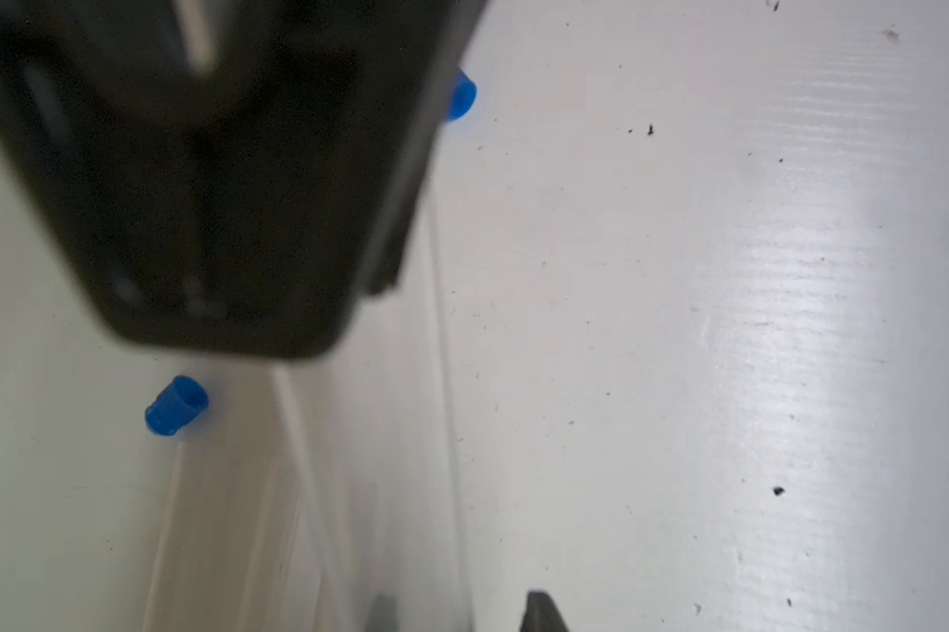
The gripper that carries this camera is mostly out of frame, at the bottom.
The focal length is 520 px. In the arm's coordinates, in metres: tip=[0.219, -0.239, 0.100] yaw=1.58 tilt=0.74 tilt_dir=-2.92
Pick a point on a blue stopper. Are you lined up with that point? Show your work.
Blue stopper: pixel (179, 402)
Spot straight below the gripper: (508, 549)
Offset right in the picture ≈ -0.125 m
Offset up in the picture ≈ 0.049 m
Picture right, in the arm's axes = (cos(yaw), sin(yaw)) = (cos(1.58), sin(1.58)) = (-0.009, 1.000)
Picture up, in the arm's axes = (-sin(yaw), cos(yaw)) = (-1.000, -0.009)
Move = offset right × picture right + offset up × picture up = -0.125 × (-0.009, 1.000) + 0.049 × (-1.000, -0.009) = (-0.048, -0.125) m
Goal = tip + move = (0.219, -0.239) + (-0.048, -0.125) = (0.171, -0.364) m
Distance to move = √((-0.048)² + (-0.125)²) = 0.134 m
Lined up (within 0.02 m)? 0.134 ≥ 0.02, so no
